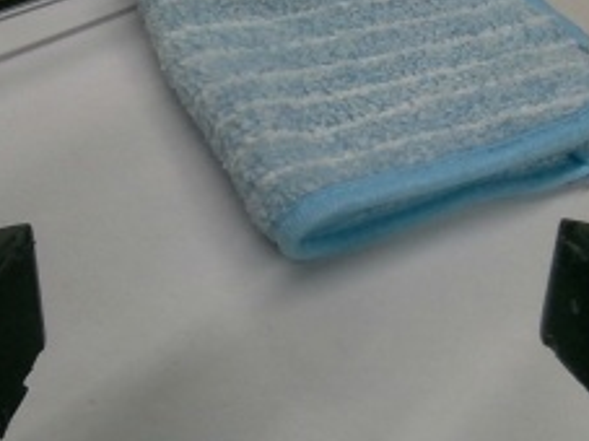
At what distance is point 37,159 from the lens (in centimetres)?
15.8

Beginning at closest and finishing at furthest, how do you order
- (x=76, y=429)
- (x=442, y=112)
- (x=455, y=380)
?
(x=76, y=429) → (x=455, y=380) → (x=442, y=112)

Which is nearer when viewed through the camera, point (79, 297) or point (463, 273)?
point (79, 297)

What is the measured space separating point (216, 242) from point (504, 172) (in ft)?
0.272

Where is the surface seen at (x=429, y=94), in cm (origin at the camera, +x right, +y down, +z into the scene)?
(3.9, -3.7, 17.1)

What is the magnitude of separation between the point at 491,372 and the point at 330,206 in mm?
58

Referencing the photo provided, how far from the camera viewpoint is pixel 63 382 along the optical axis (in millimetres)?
124

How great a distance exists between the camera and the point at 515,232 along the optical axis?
174mm

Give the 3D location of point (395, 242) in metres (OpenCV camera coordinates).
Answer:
(0.028, 0.006, 0.164)

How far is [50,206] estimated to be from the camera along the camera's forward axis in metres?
0.150

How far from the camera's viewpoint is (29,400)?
120 mm

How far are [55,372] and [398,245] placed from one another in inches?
3.82

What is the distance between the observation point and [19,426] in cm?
11.7

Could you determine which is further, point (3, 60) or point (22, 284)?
point (3, 60)

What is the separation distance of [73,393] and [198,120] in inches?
3.24

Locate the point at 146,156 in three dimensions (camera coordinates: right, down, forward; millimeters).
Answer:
(-45, -19, 166)

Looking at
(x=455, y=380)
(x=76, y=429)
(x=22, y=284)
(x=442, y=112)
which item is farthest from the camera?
(x=442, y=112)

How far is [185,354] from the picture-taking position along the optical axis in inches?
5.26

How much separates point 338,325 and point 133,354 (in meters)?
0.052

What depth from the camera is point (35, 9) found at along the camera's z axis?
195 mm

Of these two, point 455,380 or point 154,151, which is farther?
point 154,151

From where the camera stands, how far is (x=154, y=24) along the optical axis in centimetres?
17.8

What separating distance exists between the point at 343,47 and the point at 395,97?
2.6 centimetres
